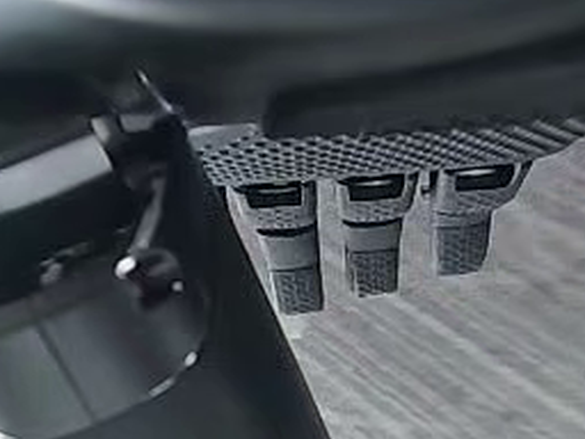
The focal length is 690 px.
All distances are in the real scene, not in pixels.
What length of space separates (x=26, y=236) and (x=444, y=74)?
39 mm

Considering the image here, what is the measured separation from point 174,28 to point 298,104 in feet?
0.05

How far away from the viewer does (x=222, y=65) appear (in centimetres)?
6.1

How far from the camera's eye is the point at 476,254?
17.9cm

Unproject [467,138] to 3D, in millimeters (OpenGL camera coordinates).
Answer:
(20, 9, -85)

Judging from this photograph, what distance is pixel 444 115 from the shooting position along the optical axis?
0.232 feet

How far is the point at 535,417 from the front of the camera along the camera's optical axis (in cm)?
65.1

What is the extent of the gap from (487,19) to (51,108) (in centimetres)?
3.5

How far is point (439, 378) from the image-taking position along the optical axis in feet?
2.35

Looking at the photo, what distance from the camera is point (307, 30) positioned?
0.06m

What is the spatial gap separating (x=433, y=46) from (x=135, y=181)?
0.03m

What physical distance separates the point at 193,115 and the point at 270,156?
0.84 inches

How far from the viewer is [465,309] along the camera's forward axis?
0.69m

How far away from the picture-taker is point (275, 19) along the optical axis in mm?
57

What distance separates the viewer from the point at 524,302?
0.65 meters

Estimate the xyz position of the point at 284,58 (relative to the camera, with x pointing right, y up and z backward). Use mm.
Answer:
(-1, 13, -61)

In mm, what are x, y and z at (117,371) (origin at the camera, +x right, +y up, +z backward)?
(-13, -12, -52)
